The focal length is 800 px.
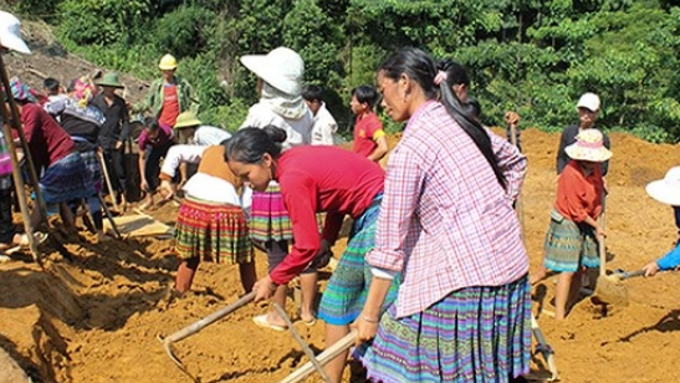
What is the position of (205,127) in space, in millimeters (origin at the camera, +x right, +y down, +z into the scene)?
(-1165, -556, 6845)

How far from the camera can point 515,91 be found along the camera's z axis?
19075mm

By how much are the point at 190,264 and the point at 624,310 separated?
11.3 ft

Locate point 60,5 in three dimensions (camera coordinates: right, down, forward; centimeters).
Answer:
(-868, -577, 2414)

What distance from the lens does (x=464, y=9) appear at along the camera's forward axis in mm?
19091

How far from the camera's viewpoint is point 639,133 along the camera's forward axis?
1651 centimetres

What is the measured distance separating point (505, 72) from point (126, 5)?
11.5 meters

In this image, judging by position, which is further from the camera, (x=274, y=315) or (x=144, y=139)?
(x=144, y=139)

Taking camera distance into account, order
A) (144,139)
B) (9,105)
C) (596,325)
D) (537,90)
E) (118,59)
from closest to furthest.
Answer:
(9,105) < (596,325) < (144,139) < (537,90) < (118,59)

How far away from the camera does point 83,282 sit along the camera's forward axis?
6010 millimetres

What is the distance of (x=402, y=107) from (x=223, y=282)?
12.6ft

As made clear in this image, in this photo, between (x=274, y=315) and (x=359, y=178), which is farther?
(x=274, y=315)

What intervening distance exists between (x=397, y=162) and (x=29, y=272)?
9.87ft

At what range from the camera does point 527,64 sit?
748 inches

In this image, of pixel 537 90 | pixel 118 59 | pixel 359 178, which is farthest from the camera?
pixel 118 59

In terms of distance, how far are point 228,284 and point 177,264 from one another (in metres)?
0.63

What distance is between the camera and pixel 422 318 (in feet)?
10.9

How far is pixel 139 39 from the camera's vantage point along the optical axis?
23590 millimetres

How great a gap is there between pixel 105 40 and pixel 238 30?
4.92 m

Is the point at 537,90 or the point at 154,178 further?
the point at 537,90

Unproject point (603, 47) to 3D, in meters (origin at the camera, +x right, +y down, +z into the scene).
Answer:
(6.11, -3.34, 18.89)

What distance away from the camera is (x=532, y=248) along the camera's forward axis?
9447 millimetres

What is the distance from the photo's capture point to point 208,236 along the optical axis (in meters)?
5.39
